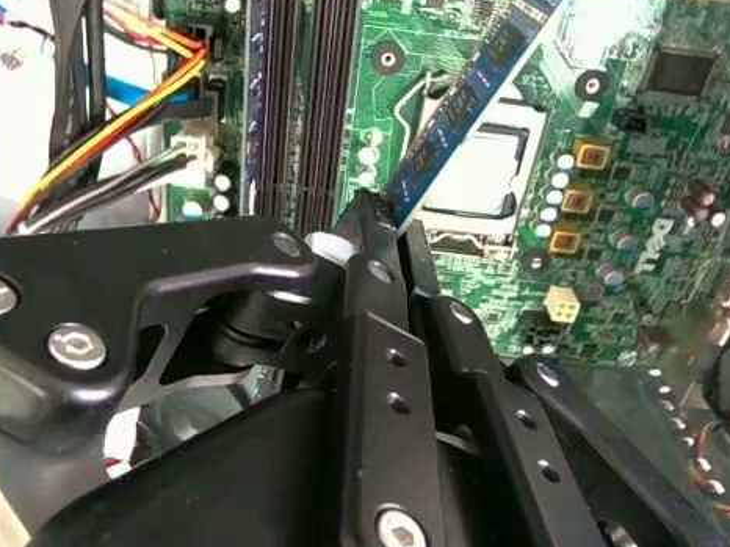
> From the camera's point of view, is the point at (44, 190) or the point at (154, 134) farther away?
The point at (154, 134).
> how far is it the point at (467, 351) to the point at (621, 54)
161 millimeters.
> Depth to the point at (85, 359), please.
71 millimeters.
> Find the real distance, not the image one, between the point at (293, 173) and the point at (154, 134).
60 millimeters.
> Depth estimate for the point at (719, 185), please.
250 millimeters.
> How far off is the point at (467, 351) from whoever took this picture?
114 millimeters.
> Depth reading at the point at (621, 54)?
224 millimeters.
